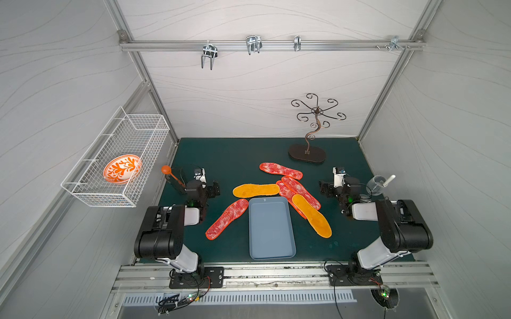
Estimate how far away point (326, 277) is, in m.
0.760
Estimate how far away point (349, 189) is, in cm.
76.0
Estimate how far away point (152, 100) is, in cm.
102.1
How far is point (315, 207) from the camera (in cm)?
93.8
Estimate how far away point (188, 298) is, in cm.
68.4
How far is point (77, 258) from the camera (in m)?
0.597
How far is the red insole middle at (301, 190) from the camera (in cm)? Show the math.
Edge pixels: (281, 176), (321, 205)
Real span: about 24.3 cm
Span in pixels = sqrt((321 - 281)^2 + (205 - 176)^2) = 49 px
Focal length: about 190 px
Distance = focal length * real span / span in pixels = 190 * 24.3 / 49 = 94.2 cm
